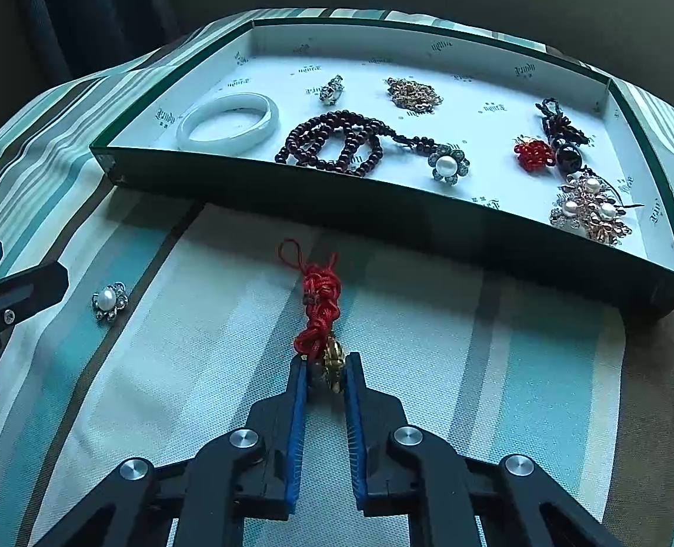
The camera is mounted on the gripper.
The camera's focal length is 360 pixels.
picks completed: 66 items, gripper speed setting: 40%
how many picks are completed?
66 items

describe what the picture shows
A black two-jaw gripper is at a red knotted cord charm on a striped cloth, with an open tray of jewelry behind it.

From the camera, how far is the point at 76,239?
17.7cm

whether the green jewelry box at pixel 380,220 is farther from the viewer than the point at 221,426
yes

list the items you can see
bangle, dark beads, brooches, red knotted charm, tray, striped cloth, gripper jaws

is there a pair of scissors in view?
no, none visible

